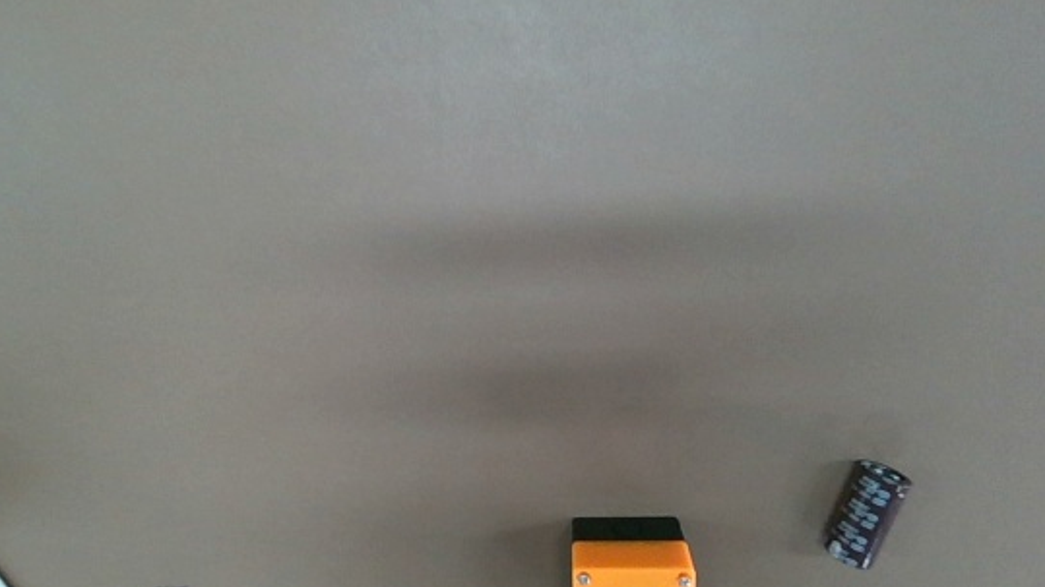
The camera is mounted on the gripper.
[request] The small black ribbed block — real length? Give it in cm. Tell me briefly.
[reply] The overall length of the small black ribbed block works out to 6.6cm.
